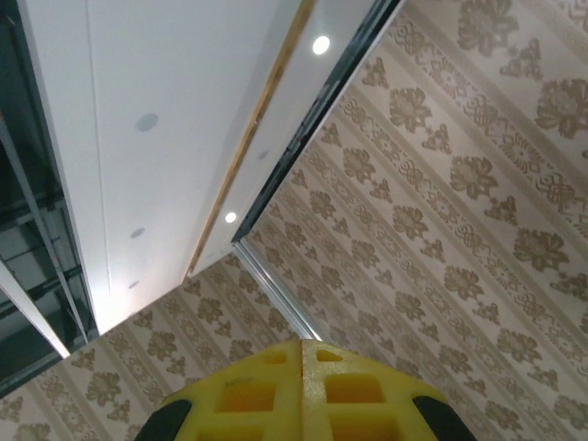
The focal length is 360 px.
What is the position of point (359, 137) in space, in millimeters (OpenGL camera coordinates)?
(108, 141, -612)

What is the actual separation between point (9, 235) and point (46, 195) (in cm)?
60.3

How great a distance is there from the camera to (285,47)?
2.43m

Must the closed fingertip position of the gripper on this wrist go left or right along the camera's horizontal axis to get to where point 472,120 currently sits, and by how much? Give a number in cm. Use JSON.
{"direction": "right", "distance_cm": 23.4}

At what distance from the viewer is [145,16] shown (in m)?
1.51

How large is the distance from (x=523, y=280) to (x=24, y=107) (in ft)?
8.68

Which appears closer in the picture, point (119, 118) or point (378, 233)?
point (378, 233)

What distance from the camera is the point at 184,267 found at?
17.102ft

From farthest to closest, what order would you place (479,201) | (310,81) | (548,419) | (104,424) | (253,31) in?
(310,81), (253,31), (104,424), (548,419), (479,201)

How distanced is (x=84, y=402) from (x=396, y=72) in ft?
2.82

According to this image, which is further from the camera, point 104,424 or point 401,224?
point 104,424

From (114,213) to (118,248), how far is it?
2.199 feet

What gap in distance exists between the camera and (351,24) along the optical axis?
283.0 cm

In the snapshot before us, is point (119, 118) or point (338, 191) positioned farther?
point (119, 118)

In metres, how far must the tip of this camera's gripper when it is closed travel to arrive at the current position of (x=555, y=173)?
0.48

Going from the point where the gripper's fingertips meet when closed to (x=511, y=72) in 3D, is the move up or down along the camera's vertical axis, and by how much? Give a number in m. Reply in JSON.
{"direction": "up", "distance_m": 0.212}

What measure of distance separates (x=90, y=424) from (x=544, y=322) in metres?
0.86

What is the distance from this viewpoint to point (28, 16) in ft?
3.96

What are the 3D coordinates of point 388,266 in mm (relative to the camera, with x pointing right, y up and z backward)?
(180, -92, -708)

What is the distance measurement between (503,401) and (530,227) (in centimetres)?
37.8

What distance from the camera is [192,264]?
5303 mm

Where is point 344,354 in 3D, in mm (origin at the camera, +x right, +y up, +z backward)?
(11, -30, -80)

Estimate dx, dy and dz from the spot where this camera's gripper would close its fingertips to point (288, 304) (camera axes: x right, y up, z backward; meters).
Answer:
(-0.025, -0.198, -0.904)

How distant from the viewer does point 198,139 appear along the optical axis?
264.5cm

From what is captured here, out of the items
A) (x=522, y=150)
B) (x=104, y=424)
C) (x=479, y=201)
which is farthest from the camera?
(x=104, y=424)

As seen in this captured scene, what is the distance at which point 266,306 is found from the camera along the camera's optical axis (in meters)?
1.00

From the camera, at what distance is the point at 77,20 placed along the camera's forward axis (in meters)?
1.32
